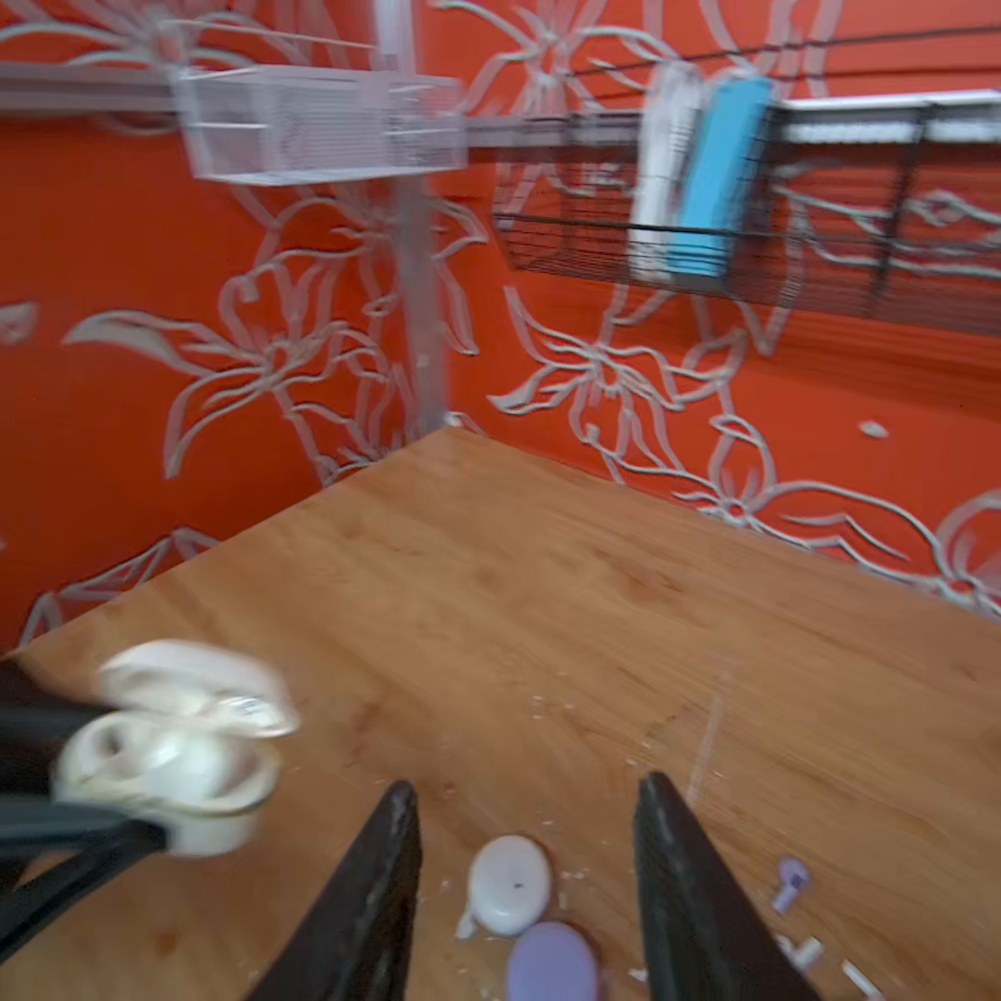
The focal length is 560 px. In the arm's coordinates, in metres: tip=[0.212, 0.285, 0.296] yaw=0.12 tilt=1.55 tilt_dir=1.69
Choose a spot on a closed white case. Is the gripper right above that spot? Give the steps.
Closed white case: pixel (510, 885)
Spot straight below the gripper: below the picture
Offset right in the picture: about -0.022 m
Offset up in the picture: about 0.127 m
Picture right, in the arm's axes = (cos(yaw), sin(yaw)) = (cos(0.12), sin(0.12)) = (0.993, 0.120)
Picture up, in the arm's axes = (-sin(yaw), cos(yaw)) = (-0.120, 0.993)
Move = offset right * picture right + offset up * picture up = -0.022 * (0.993, 0.120) + 0.127 * (-0.120, 0.993) = (-0.037, 0.123) m
Target = tip + move = (0.212, 0.285) + (-0.037, 0.123) = (0.175, 0.408) m
Length of the move = sqrt((-0.037)^2 + 0.123^2) = 0.128 m
Lined up (within 0.02 m)? 0.128 >= 0.02, so no
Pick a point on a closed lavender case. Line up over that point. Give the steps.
Closed lavender case: pixel (551, 962)
Spot straight below the gripper: below the picture
Offset right in the picture: about 0.001 m
Offset up in the picture: about 0.091 m
Picture right, in the arm's axes = (cos(yaw), sin(yaw)) = (cos(0.12), sin(0.12)) = (0.993, 0.120)
Picture up, in the arm's axes = (-sin(yaw), cos(yaw)) = (-0.120, 0.993)
Move = offset right * picture right + offset up * picture up = 0.001 * (0.993, 0.120) + 0.091 * (-0.120, 0.993) = (-0.010, 0.090) m
Target = tip + move = (0.212, 0.285) + (-0.010, 0.090) = (0.202, 0.375) m
Length of the move = sqrt((-0.010)^2 + 0.090^2) = 0.091 m
Lined up before the move (within 0.02 m)? 0.091 >= 0.02, so no
